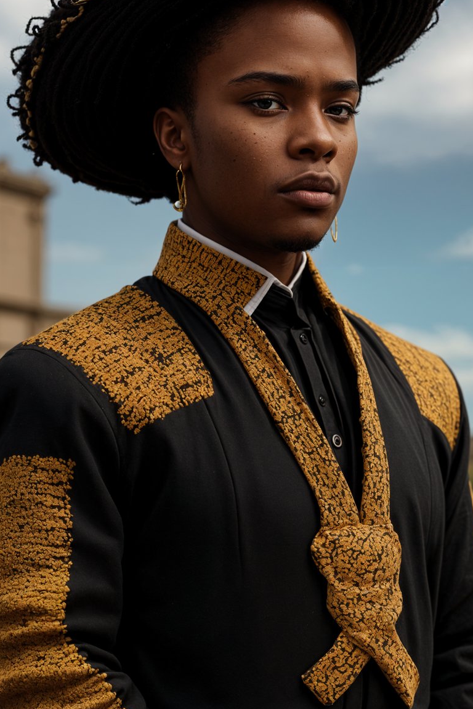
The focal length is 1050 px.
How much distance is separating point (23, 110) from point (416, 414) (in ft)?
3.49

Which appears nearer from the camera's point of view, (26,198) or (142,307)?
(142,307)

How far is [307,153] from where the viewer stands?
1.88 meters

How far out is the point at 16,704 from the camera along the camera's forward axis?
5.59ft

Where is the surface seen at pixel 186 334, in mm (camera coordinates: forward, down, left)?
(1983, -37, 95)

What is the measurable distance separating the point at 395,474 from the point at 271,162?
0.63 metres

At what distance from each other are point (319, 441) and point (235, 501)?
0.21 metres

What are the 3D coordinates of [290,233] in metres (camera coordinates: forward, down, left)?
(1.92, -0.22, -0.10)

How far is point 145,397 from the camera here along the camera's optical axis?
184 cm

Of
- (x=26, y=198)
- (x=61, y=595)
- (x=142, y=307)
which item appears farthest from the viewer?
(x=26, y=198)

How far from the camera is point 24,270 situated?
2546 centimetres

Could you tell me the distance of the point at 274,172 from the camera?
6.12 ft

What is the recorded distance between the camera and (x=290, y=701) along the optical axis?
1767 mm

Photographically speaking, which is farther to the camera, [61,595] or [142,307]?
[142,307]

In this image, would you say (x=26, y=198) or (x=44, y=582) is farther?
(x=26, y=198)

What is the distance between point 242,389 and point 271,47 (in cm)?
62

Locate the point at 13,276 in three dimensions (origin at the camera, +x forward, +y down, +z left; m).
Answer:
(25.25, -1.87, 5.35)

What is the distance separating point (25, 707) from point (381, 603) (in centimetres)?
63

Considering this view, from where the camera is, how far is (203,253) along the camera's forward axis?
2066 millimetres

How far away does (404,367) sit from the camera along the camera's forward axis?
7.62 feet

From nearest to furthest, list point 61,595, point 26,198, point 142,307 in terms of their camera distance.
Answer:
point 61,595
point 142,307
point 26,198

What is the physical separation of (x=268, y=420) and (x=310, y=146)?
0.50m

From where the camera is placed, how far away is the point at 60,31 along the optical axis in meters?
2.07
